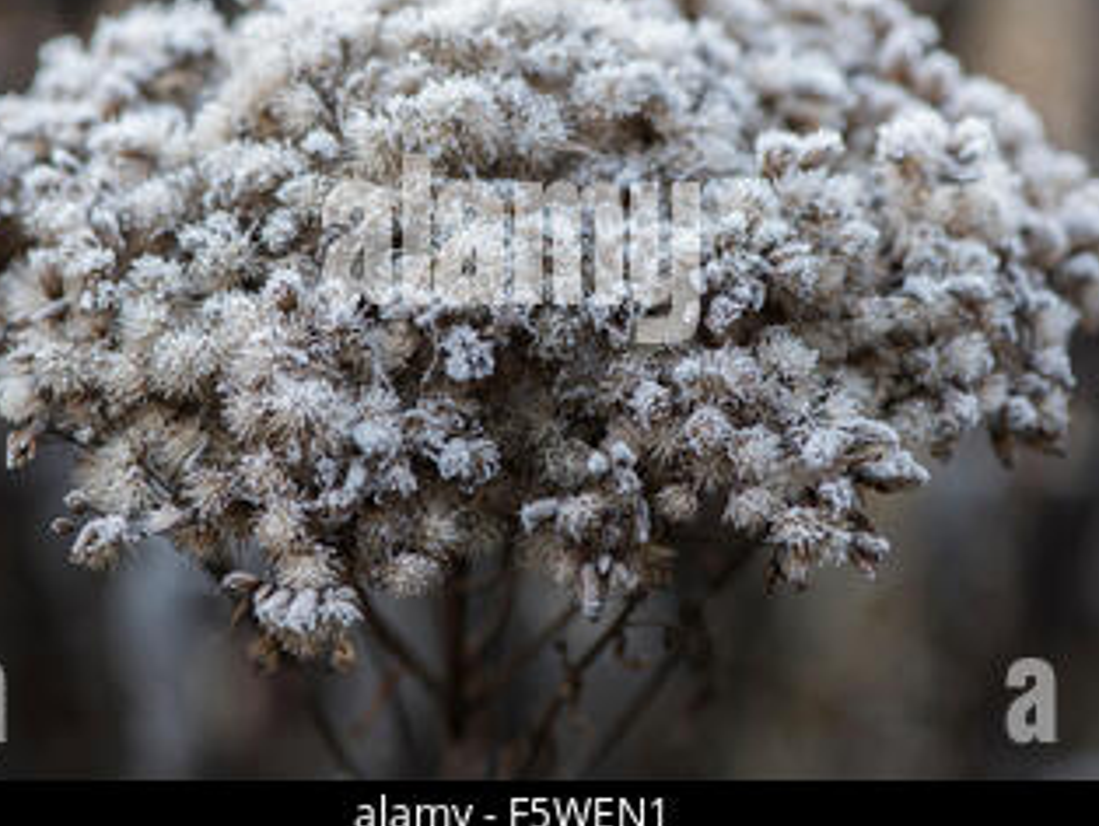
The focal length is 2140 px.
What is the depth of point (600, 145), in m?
0.192
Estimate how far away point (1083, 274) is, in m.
0.204
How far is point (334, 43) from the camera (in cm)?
19.2
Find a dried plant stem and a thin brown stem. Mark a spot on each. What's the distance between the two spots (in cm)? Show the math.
Dried plant stem: at (397, 645), depth ≈ 20.7 cm
Thin brown stem: at (572, 687), depth ≈ 19.7 cm
Gap in the image plane ≈ 1.7 cm
Depth gap = 20.7 − 19.7 = 1.0 cm
Straight-line distance = √(gap in the image plane² + depth gap²) = √(1.7² + 1.0²) = 2.0 cm
